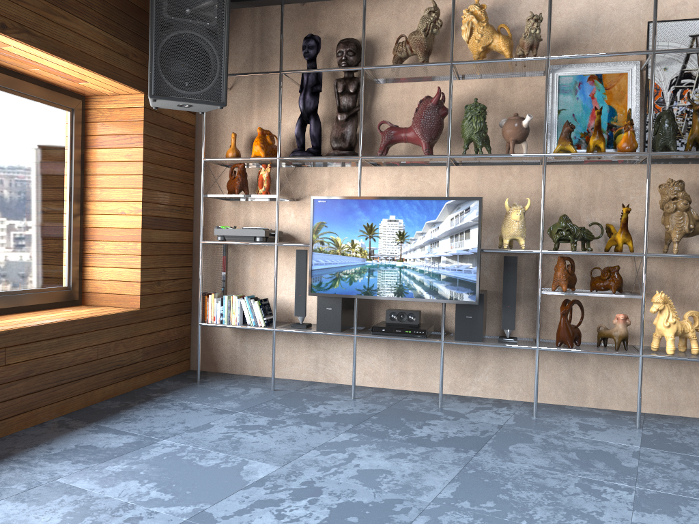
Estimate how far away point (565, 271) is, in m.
3.630
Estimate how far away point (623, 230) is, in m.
3.565
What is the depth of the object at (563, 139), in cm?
369.4
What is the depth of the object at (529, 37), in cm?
366.6
